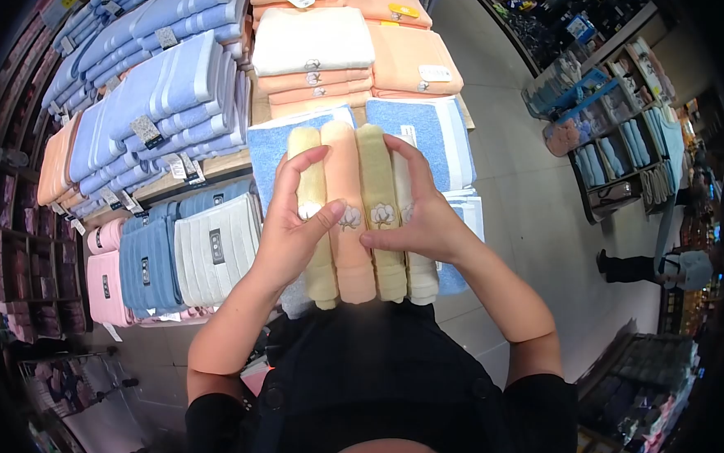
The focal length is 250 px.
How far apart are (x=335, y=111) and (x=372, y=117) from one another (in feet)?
0.21

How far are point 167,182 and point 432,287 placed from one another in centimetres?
48.9

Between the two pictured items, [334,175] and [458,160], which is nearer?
[334,175]

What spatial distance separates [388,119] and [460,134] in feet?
0.47

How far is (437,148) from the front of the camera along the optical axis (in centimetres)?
41.1

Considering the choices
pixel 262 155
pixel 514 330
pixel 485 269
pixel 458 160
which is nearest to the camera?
pixel 485 269

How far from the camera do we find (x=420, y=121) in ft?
1.34

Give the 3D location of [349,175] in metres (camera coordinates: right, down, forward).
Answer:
(-0.011, -0.049, 0.237)

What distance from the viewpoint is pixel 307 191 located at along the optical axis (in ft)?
0.77

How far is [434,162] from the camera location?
41.0cm

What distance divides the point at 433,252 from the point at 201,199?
0.46 metres

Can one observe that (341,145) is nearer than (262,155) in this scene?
Yes

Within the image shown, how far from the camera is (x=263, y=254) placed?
211 millimetres

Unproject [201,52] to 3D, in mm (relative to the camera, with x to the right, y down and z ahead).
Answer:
(-224, -245, 237)

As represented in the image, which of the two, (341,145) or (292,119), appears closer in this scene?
(341,145)

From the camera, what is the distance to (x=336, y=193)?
24.1cm

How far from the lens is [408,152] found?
240 mm

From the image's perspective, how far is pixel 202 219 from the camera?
403mm

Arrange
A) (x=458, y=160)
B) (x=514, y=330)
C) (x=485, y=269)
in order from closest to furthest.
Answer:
(x=485, y=269) < (x=514, y=330) < (x=458, y=160)

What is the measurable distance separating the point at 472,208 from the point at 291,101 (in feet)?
1.22

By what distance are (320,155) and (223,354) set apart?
0.812ft

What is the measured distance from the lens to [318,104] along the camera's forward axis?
401 mm

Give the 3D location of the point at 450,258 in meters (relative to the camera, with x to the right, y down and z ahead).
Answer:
(0.082, 0.030, 0.224)
